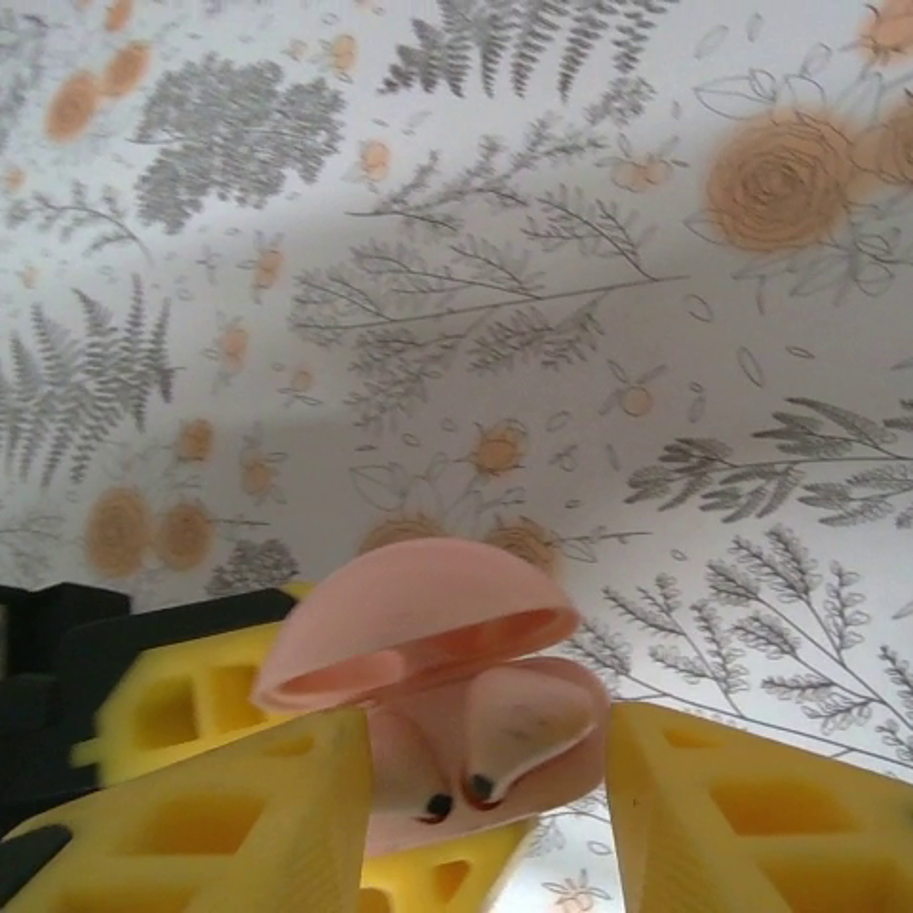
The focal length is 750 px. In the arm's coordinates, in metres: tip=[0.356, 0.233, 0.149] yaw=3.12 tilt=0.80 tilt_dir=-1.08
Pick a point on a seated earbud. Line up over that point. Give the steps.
Seated earbud: pixel (522, 723)
Spot straight below the gripper: (506, 734)
Gap right in the image ≈ 0.001 m
Gap up in the image ≈ 0.001 m
Image right, in the arm's axes = (cos(yaw), sin(yaw)) = (cos(3.12), sin(3.12)) = (-1.000, 0.022)
Image up, in the arm's axes = (-sin(yaw), cos(yaw)) = (-0.022, -1.000)
Move = gap right · image right + gap up · image up = 0.001 · (-1.000, 0.022) + 0.001 · (-0.022, -1.000) = (-0.001, -0.001) m
Goal = tip + move = (0.356, 0.233) + (-0.001, -0.001) = (0.355, 0.232) m
Distance to move = √((-0.001)² + (-0.001)²) = 0.001 m
Lined up before moving (within 0.02 m)? 0.001 < 0.02, so yes
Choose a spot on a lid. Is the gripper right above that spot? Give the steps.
Lid: pixel (417, 628)
Spot straight below the gripper: (506, 734)
Gap right in the image ≈ -0.008 m
Gap up in the image ≈ 0.014 m
Image right, in the arm's axes = (cos(yaw), sin(yaw)) = (cos(3.12), sin(3.12)) = (-1.000, 0.022)
Image up, in the arm's axes = (-sin(yaw), cos(yaw)) = (-0.022, -1.000)
Move = gap right · image right + gap up · image up = -0.008 · (-1.000, 0.022) + 0.014 · (-0.022, -1.000) = (0.008, -0.014) m
Goal = tip + move = (0.356, 0.233) + (0.008, -0.014) = (0.364, 0.219) m
Distance to move = √(0.008² + (-0.014)²) = 0.016 m
Lined up (within 0.02 m)? 0.016 < 0.02, so yes
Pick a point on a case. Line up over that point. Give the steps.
Case: pixel (436, 771)
Spot straight below the gripper: (506, 734)
Gap right in the image ≈ -0.011 m
Gap up in the image ≈ -0.005 m
Image right, in the arm's axes = (cos(yaw), sin(yaw)) = (cos(3.12), sin(3.12)) = (-1.000, 0.022)
Image up, in the arm's axes = (-sin(yaw), cos(yaw)) = (-0.022, -1.000)
Move = gap right · image right + gap up · image up = -0.011 · (-1.000, 0.022) + (-0.005) · (-0.022, -1.000) = (0.011, 0.005) m
Goal = tip + move = (0.356, 0.233) + (0.011, 0.005) = (0.367, 0.238) m
Distance to move = √(0.011² + 0.005²) = 0.012 m
Lined up before moving (within 0.02 m)? 0.012 < 0.02, so yes
